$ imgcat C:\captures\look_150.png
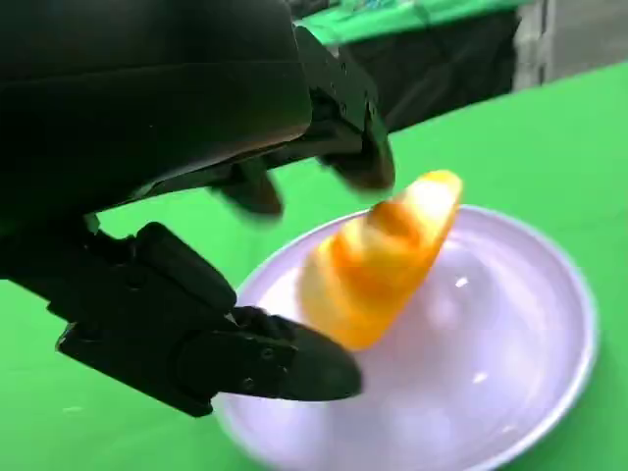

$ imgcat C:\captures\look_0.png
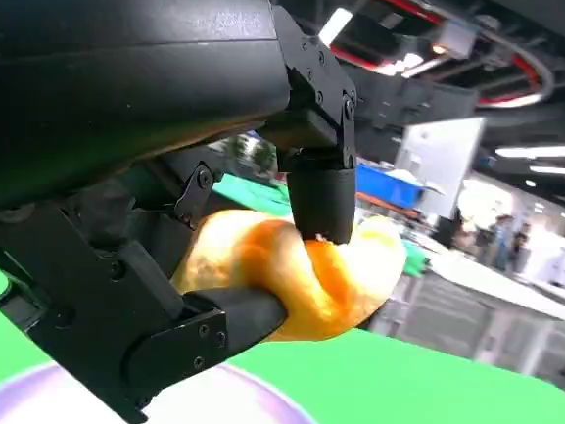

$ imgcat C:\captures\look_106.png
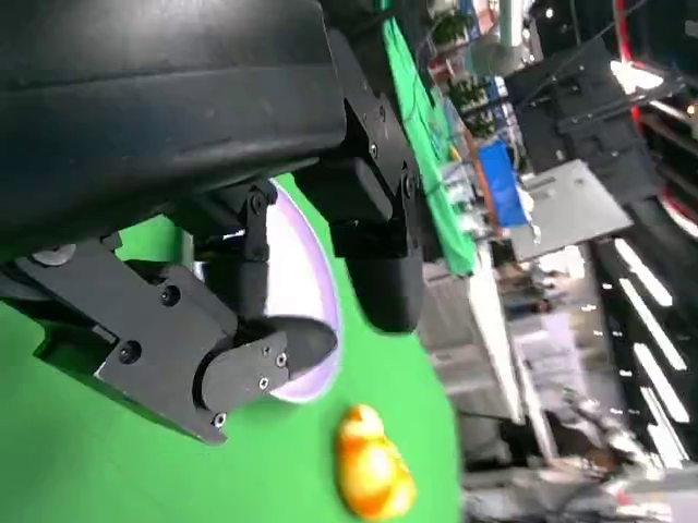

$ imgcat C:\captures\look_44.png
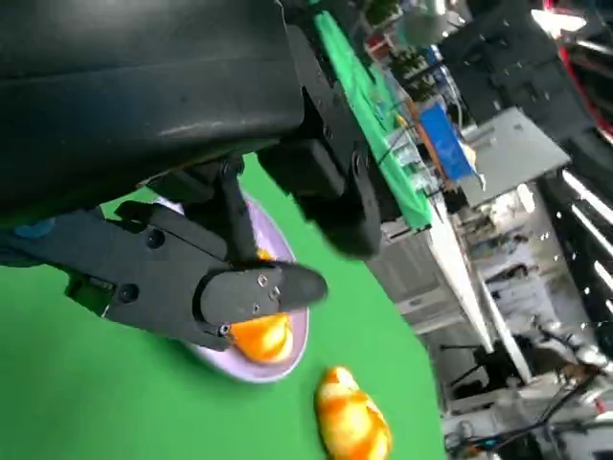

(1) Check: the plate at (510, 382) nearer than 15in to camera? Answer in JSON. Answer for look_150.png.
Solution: {"answer": true}
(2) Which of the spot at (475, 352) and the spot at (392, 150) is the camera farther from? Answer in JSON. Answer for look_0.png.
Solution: {"answer": "spot at (392, 150)"}
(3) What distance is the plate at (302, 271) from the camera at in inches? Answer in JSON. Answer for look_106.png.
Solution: {"answer_in": 16.4}
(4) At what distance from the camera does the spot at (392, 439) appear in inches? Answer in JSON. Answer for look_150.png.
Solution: {"answer_in": 6.5}
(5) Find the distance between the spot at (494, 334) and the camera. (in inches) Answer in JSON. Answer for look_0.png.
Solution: {"answer_in": 44.9}
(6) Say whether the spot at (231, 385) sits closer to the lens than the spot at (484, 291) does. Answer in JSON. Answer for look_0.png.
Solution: {"answer": true}
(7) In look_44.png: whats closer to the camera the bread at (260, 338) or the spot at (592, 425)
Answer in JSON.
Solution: {"answer": "bread at (260, 338)"}
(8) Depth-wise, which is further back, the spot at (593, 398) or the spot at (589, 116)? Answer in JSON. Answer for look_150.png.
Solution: {"answer": "spot at (589, 116)"}
